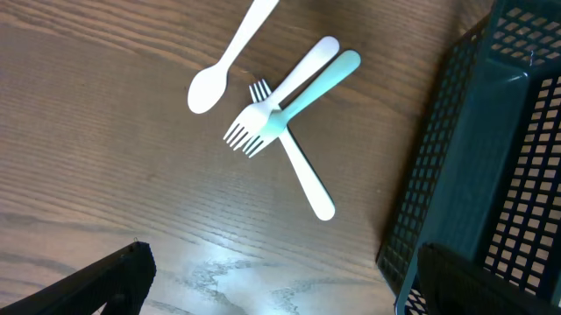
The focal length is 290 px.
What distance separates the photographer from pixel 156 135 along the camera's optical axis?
0.970 feet

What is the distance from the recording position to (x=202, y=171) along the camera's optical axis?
0.980 ft

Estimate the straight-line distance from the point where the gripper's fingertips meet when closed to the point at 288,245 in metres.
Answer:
0.22

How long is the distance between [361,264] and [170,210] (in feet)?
0.70

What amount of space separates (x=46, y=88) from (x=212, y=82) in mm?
171

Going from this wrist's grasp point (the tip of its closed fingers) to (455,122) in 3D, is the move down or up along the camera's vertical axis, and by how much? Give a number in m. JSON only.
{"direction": "up", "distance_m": 0.063}

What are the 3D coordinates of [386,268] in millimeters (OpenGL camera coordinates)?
(102, -109, -280)

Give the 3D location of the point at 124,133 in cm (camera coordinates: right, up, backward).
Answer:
(-16.4, 2.5, -29.4)

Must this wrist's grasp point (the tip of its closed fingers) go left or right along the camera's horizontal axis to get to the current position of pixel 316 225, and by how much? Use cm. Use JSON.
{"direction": "right", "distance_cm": 3.8}

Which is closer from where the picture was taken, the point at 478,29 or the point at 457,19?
the point at 478,29

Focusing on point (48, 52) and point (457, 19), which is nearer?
point (48, 52)

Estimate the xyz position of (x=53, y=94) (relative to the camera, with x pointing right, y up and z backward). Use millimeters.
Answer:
(-235, 65, -290)

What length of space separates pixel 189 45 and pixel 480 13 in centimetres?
32.2

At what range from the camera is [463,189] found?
309mm

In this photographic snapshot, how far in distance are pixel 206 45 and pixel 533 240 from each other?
367mm

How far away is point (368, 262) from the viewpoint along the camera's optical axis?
12.18 inches

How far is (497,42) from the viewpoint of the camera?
0.28 meters

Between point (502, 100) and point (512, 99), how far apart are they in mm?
11

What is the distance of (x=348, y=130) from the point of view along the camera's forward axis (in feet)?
1.01

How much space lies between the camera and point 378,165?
1.015 ft

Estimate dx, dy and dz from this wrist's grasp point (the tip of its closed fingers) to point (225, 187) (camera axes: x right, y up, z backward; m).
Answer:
(-0.059, 0.002, -0.205)

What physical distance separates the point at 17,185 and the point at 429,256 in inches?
14.74

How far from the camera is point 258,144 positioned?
0.978 feet

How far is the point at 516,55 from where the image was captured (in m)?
0.29

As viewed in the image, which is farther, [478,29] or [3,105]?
[3,105]
